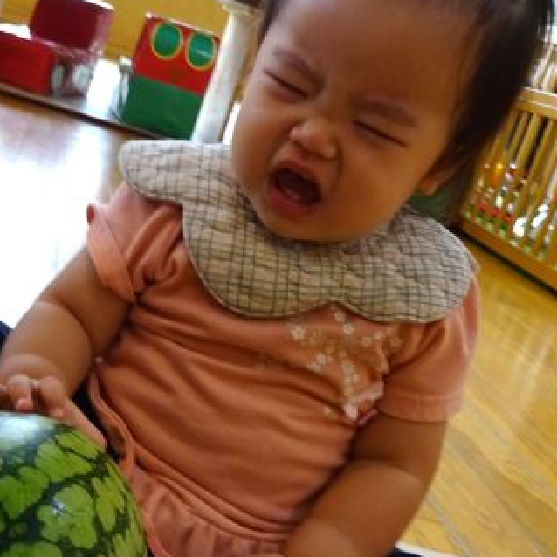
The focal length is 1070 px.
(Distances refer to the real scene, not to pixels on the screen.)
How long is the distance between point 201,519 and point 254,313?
158mm

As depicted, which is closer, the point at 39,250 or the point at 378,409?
the point at 378,409

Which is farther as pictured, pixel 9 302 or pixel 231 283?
pixel 9 302

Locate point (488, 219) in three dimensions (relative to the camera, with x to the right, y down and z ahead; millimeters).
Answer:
(762, -217, 4008)

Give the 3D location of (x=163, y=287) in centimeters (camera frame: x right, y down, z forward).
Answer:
(-9, 1, 84)

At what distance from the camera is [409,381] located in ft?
2.79

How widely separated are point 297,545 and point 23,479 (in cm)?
28

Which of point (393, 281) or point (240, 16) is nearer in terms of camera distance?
point (393, 281)

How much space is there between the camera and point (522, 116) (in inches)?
157

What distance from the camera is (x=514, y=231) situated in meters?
3.73

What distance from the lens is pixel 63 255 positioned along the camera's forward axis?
1.73m

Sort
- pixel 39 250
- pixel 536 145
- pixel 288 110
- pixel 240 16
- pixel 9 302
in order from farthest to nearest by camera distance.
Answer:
1. pixel 536 145
2. pixel 240 16
3. pixel 39 250
4. pixel 9 302
5. pixel 288 110

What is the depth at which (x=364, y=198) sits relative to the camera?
80cm

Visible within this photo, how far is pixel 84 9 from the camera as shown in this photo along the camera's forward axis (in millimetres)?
3581

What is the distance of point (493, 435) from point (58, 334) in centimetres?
105

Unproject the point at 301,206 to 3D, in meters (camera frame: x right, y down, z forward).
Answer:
(0.02, -0.05, 0.82)

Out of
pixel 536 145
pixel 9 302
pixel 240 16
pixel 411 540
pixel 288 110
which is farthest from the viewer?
pixel 536 145

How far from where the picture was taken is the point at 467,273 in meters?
0.90

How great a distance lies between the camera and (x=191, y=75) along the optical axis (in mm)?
3375

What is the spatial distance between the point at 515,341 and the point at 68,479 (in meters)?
2.00

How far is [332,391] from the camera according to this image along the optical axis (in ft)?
2.72

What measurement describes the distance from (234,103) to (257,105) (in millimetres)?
2655

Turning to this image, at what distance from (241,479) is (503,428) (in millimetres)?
1046
